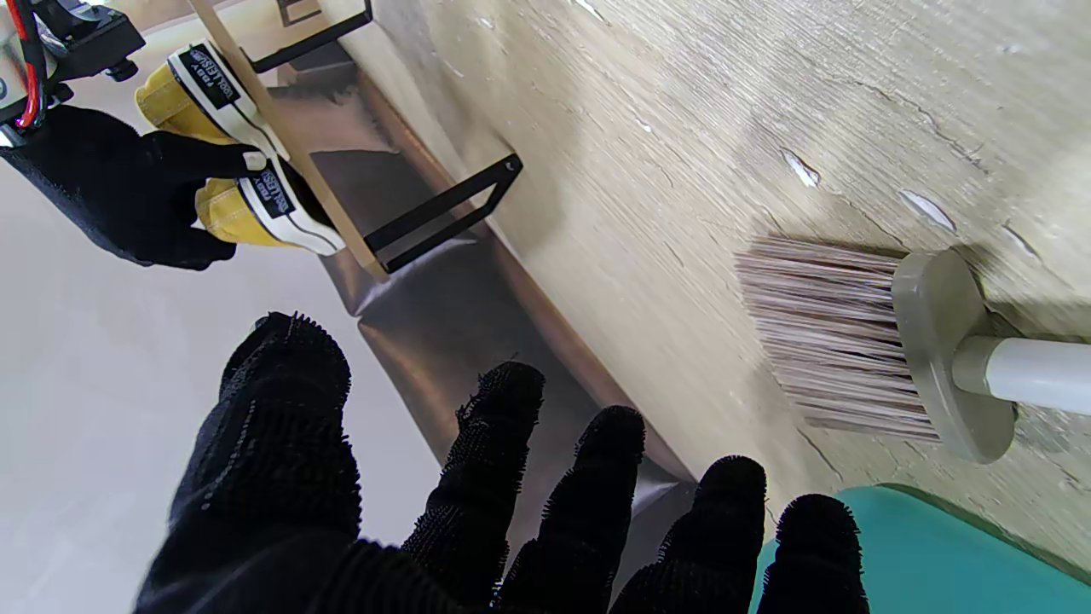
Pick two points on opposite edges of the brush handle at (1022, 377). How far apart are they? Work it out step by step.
Physical size ≈ 1.7 cm
Edge pixels: (1019, 402), (1028, 339)
Apparent size = √((1028 − 1019)² + (402 − 339)²) = 64 px
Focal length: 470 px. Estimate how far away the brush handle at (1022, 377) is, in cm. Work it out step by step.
Depth = focal length × physical size / apparent size = 470 × 1.7 / 64 = 12.5 cm
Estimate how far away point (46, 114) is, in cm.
26.2
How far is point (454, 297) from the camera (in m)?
0.57
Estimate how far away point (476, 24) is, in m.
0.34
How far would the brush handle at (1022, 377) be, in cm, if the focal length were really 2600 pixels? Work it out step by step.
Depth = focal length × physical size / apparent size = 2600 × 1.7 / 64 = 69.1 cm
